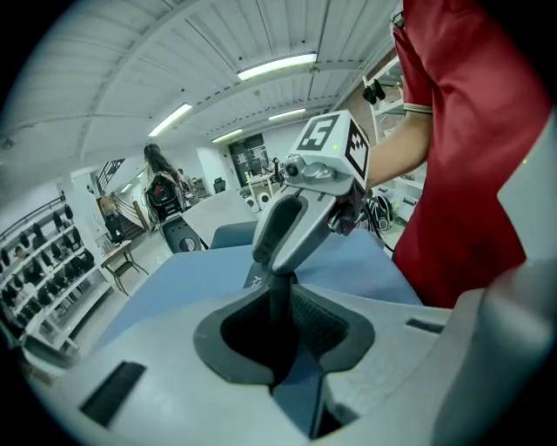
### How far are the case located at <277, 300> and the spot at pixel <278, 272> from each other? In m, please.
0.029

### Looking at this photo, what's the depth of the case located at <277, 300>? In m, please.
0.104

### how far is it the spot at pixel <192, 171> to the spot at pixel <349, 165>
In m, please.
5.354

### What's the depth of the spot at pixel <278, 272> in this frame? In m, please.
0.128

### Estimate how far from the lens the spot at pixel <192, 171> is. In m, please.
4.053

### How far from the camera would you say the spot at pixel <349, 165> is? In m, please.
0.121

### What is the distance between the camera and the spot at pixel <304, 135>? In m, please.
0.161

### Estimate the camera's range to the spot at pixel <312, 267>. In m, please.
0.238

